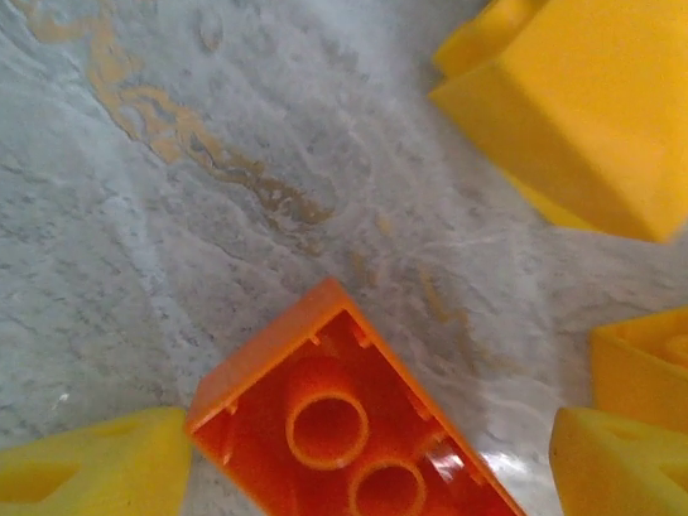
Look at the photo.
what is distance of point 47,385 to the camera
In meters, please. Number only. 0.09
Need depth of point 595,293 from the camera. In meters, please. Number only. 0.11
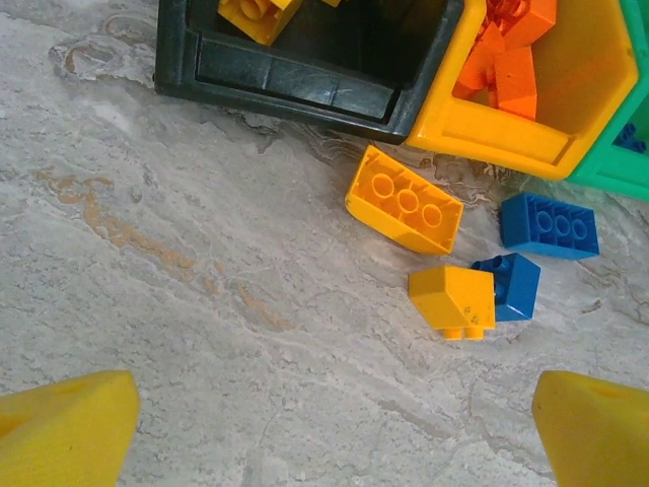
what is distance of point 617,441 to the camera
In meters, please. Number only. 0.07
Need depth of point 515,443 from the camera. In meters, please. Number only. 0.23
